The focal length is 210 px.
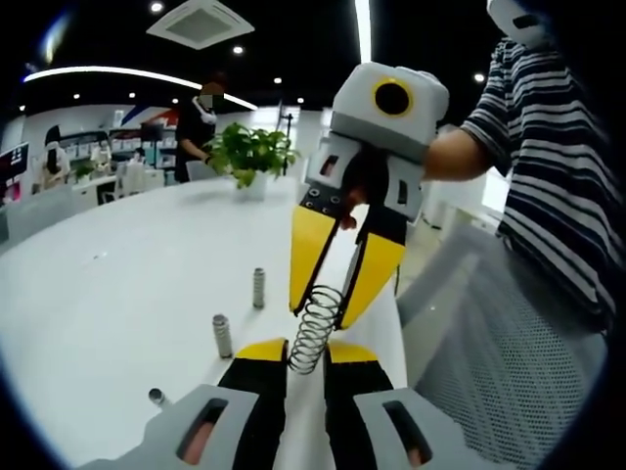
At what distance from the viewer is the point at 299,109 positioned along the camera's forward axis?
162.02 inches

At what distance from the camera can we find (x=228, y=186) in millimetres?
1091

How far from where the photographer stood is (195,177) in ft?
4.05

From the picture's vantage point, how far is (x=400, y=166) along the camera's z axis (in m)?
0.13

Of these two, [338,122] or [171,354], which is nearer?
[338,122]

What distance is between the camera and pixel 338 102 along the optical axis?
0.12 metres

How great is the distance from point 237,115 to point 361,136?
5608 mm

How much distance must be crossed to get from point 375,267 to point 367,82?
117 mm

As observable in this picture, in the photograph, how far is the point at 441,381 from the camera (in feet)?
0.53

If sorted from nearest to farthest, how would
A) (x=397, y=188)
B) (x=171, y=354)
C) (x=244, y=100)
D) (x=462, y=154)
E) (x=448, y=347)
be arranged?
(x=397, y=188) → (x=171, y=354) → (x=448, y=347) → (x=462, y=154) → (x=244, y=100)

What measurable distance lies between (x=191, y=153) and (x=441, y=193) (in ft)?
14.29

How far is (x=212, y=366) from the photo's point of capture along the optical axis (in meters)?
0.16

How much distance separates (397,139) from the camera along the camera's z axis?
128 mm

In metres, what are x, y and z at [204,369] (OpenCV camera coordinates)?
(-0.104, 0.125, 0.157)

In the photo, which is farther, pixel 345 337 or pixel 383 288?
pixel 383 288

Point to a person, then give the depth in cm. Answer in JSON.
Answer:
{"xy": [201, 121], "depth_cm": 107.9}

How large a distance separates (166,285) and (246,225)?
308mm

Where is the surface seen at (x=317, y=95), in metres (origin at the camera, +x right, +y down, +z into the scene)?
(0.156, -3.369, 3.900)

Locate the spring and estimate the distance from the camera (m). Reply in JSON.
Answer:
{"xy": [315, 328], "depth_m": 0.087}
